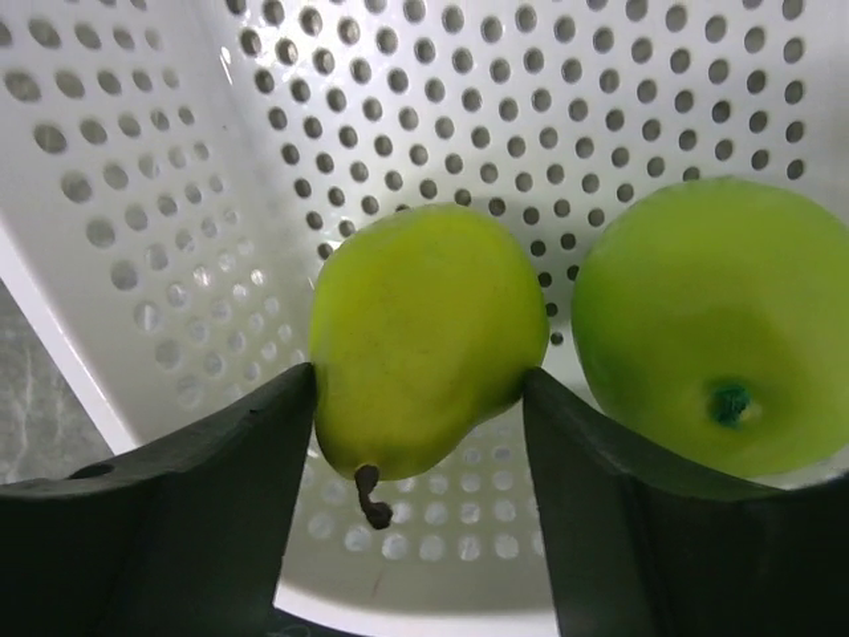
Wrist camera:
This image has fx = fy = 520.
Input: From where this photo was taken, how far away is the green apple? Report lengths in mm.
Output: 118 mm
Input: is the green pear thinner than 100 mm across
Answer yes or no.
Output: yes
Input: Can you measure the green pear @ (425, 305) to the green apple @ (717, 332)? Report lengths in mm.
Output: 67 mm
